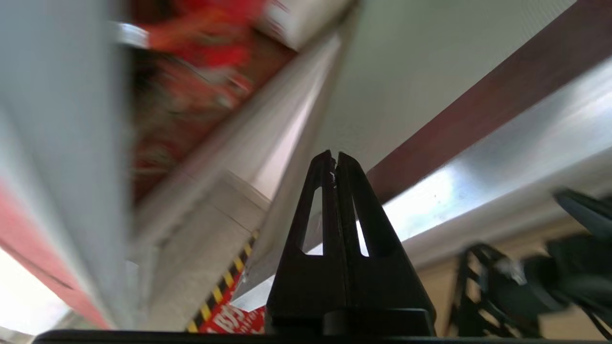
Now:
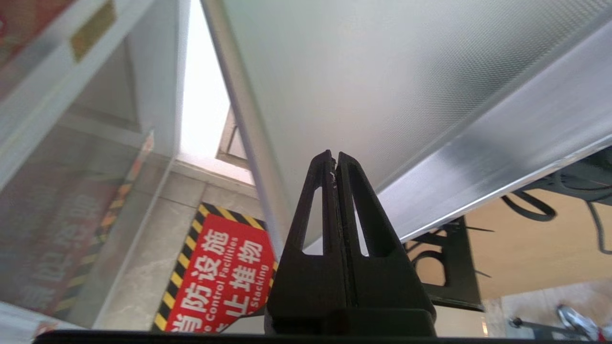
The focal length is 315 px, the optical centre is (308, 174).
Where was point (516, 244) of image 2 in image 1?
out of view
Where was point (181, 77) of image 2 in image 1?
[292, 121]
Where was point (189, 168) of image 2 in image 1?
[256, 195]
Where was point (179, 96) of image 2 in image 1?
[282, 135]
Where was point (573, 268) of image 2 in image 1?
out of view
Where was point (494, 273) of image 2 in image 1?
out of view
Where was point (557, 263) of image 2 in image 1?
out of view
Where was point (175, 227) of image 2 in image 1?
[229, 245]
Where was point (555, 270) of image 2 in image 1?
out of view
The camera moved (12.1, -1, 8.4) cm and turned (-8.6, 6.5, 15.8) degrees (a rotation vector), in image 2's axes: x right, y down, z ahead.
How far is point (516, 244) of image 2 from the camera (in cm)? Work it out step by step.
In image 1: out of view, so can't triangulate
Depth by eye ≈ 118.0 cm
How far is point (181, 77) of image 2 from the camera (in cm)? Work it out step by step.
In image 1: (292, 121)
Lens distortion: small
Without the rotation = (292, 121) rotated by (8.6, -6.5, -15.8) degrees = (234, 82)
Disparity in x = 234 − 181 = 53 px
Pixels from centre = 234 − 308 = -74 px
Depth = (focal length × move right − pixels from centre × move ahead) ÷ disparity = (315 × 12.1 − (-74) × 8.4) ÷ 53 = (3811.5 − (-621.6)) ÷ 53 = 4433.1 ÷ 53 = 83.6 cm
